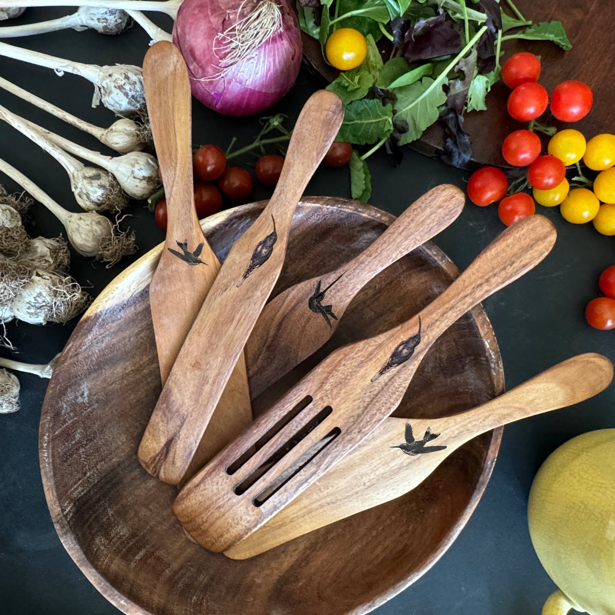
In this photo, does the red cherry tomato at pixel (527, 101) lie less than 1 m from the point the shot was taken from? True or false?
true
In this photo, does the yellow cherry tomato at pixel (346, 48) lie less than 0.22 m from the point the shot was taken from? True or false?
false
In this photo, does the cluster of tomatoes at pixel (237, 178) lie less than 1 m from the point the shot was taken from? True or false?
true
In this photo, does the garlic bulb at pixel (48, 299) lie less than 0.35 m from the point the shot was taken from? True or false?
false
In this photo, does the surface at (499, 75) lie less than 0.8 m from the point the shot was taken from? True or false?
true
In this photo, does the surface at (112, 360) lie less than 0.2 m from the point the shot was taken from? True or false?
false
